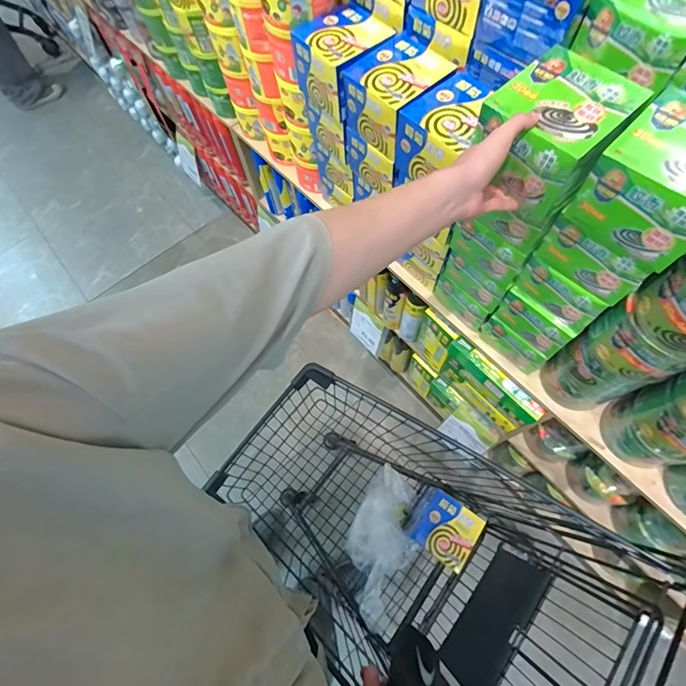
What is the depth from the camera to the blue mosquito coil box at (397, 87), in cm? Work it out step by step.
Edge pixels: (422, 44), (359, 136)
Physical size parallel to the image plane ≈ 19.7 cm
Size in pixels = √((422 - 359)² + (136 - 44)²) = 112 px
Focal length ≈ 380 px
Depth = focal length · physical size / size in pixels = 380 · 19.7 / 112 = 66.8 cm
